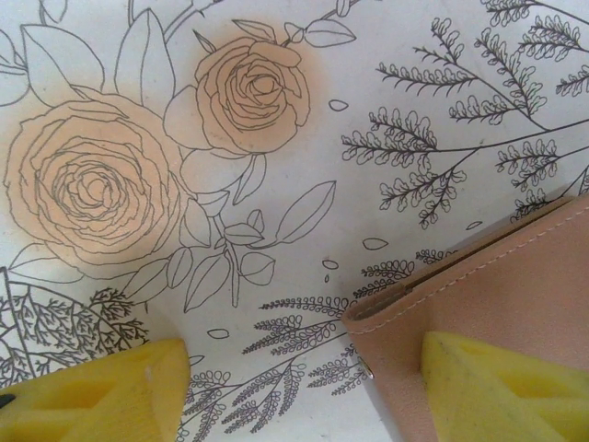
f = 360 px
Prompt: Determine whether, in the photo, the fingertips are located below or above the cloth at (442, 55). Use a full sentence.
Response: In the photo, the fingertips are below the cloth at (442, 55).

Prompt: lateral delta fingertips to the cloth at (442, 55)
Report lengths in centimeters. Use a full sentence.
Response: The arm's lateral step to align the jaws with the cloth at (442, 55) is 3.4 centimetres right.

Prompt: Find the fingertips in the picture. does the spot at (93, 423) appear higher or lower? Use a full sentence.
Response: In the picture, the spot at (93, 423) appears lower than the fingertips.

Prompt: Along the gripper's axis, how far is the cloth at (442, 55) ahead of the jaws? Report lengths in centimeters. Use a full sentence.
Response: Along where the gripper points, the separation between its tips and the cloth at (442, 55) is 2.8 centimetres.

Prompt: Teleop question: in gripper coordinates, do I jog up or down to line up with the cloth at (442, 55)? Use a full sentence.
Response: To aim directly at the cloth at (442, 55), the end effector must shift, in its own frame, up.

